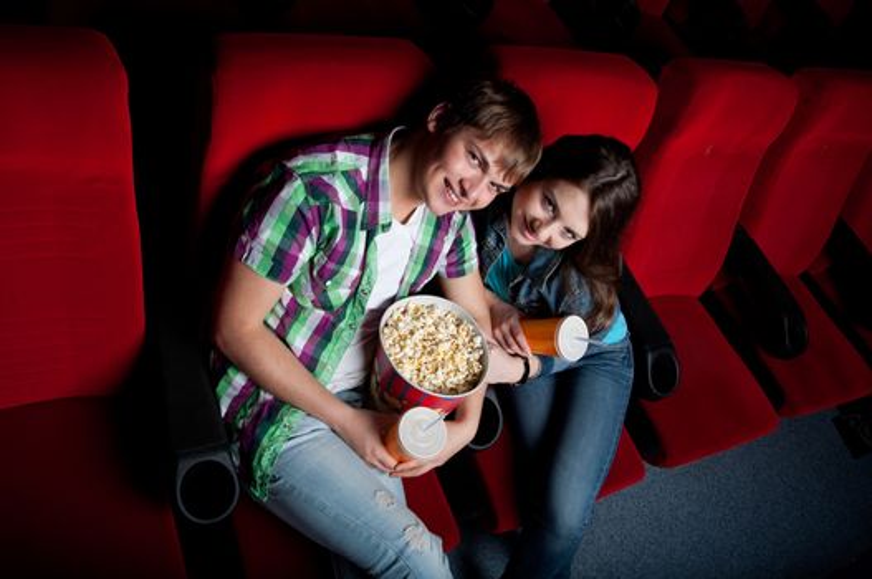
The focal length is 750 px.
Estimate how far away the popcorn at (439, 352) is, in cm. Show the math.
Endpoints: (380, 346), (485, 346)
Actual size ≈ 14.6 cm
Apparent size = 485 - 380 = 105 px
Depth = focal length · actual size / apparent size = 750 · 14.6 / 105 = 104.3 cm
